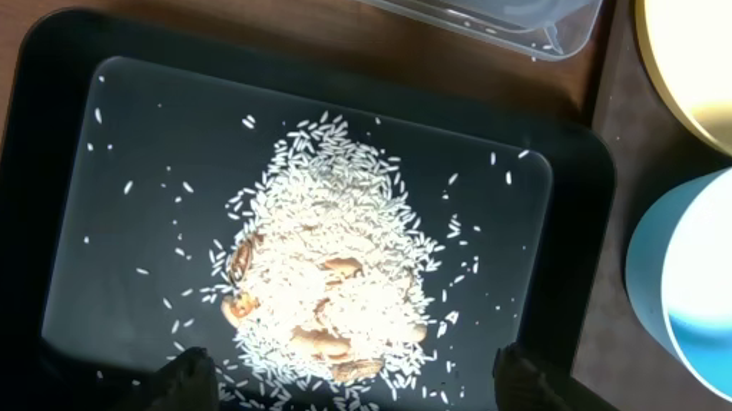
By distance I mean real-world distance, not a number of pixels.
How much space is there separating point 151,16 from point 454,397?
0.257 metres

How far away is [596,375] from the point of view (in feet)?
0.860

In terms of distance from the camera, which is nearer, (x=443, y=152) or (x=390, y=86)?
(x=390, y=86)

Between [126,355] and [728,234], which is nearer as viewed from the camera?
[126,355]

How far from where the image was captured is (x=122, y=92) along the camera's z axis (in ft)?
0.758

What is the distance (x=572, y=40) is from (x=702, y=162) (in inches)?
4.05

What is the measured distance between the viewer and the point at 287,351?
0.795 feet

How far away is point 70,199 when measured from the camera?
231 millimetres

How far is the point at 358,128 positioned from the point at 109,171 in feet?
0.424

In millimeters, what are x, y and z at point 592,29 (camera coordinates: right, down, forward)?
(121, -95, 252)

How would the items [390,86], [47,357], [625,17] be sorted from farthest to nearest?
[625,17], [47,357], [390,86]

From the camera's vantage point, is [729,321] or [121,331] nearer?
[121,331]

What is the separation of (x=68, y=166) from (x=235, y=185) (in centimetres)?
8.5

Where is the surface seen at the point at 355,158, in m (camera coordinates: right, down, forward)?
(-0.005, -0.025, 0.243)

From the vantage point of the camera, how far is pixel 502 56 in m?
0.250

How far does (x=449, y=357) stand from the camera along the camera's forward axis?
25.2 centimetres

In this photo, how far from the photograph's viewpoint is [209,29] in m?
0.236

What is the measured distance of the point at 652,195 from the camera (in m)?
0.260

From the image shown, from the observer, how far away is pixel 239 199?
0.780 ft

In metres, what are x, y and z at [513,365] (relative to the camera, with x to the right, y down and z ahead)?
(0.027, 0.029, 0.085)

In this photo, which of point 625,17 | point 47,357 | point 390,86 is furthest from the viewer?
point 625,17

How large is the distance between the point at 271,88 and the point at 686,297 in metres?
0.253

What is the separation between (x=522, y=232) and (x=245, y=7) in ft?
0.616
